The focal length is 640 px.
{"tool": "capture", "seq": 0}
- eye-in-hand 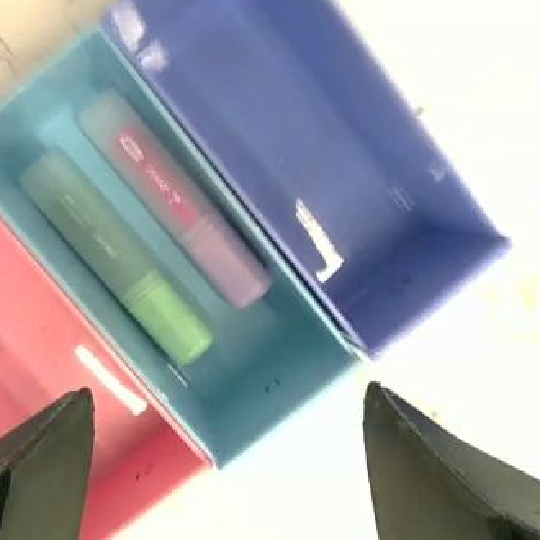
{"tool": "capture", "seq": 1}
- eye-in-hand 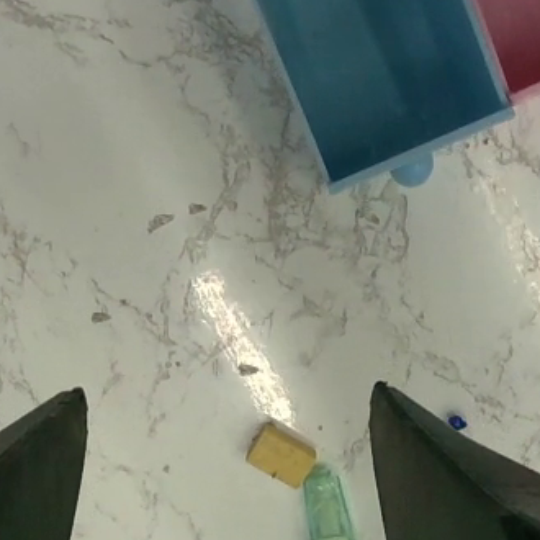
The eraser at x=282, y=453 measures 3.4 cm across.
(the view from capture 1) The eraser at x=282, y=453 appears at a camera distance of 34.4 cm.
